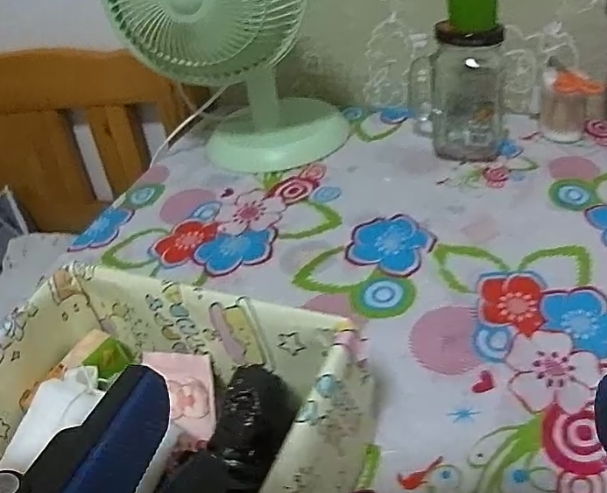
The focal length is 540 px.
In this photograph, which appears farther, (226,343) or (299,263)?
(299,263)

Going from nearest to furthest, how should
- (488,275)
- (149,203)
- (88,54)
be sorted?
(488,275), (149,203), (88,54)

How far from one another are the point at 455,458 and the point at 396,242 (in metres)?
0.212

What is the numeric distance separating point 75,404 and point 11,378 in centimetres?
6.8

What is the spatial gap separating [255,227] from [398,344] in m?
0.200

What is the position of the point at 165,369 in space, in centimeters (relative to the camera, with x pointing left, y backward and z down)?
(7.7, -28.9, 6.8)

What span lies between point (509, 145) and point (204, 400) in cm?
44.4

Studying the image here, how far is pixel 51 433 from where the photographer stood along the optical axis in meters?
0.236

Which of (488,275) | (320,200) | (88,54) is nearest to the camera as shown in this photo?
(488,275)

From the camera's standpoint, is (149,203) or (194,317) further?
(149,203)

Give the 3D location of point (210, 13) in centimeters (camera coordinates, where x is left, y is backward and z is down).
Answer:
(8.8, -45.0, -20.7)

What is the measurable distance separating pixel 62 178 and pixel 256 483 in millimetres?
871

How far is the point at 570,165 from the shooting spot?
0.514 metres

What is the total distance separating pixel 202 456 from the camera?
4.77 inches

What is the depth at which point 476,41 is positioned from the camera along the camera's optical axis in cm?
46.8

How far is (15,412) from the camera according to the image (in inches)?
10.95

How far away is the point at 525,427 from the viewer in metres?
0.289

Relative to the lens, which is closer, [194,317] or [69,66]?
[194,317]

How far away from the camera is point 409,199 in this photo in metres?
0.505

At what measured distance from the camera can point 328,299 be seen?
411 millimetres

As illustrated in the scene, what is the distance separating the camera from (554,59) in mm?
576

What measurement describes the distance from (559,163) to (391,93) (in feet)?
0.820

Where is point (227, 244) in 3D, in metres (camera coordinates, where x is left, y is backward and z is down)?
(0.070, -0.490, -0.001)
